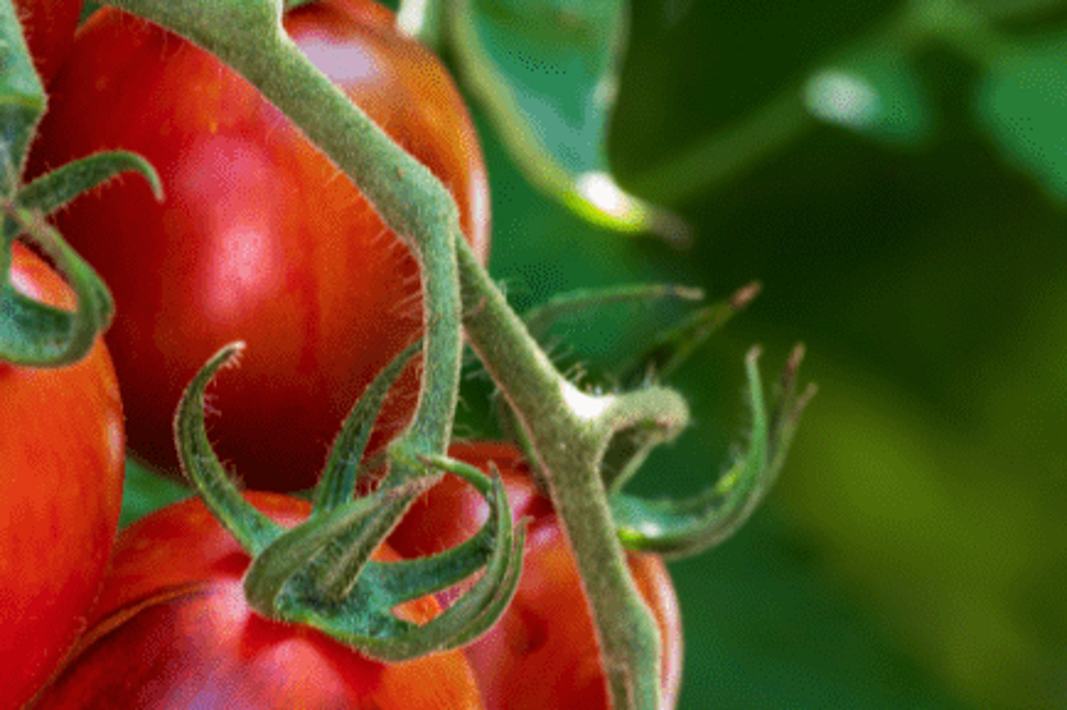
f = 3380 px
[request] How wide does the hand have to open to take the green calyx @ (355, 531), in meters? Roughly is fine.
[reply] Approx. 0.03 m
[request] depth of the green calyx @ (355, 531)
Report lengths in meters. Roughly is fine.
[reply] Approx. 0.24 m
